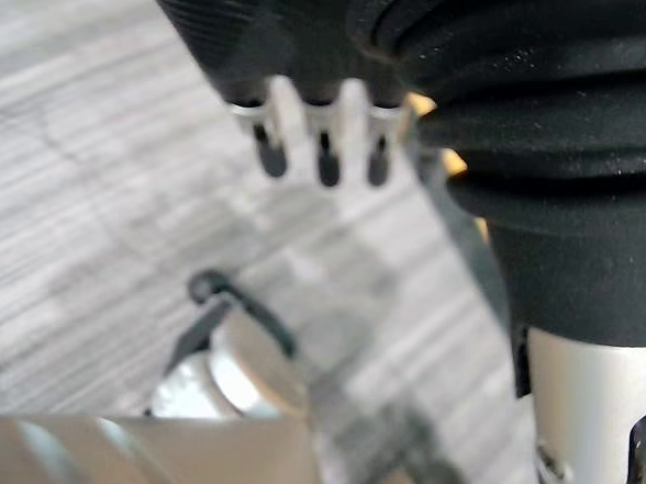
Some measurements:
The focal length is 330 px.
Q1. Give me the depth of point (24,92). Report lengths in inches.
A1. Roughly 18.9 in.

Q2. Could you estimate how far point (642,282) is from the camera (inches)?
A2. 2.3 in or so.

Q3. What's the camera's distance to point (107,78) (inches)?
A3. Approximately 19.8 in.

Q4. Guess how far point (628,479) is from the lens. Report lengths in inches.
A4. Depth: 3.6 in.

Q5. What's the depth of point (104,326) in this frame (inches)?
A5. I'd say 18.6 in.

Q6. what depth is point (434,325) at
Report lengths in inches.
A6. Approximately 22.6 in.

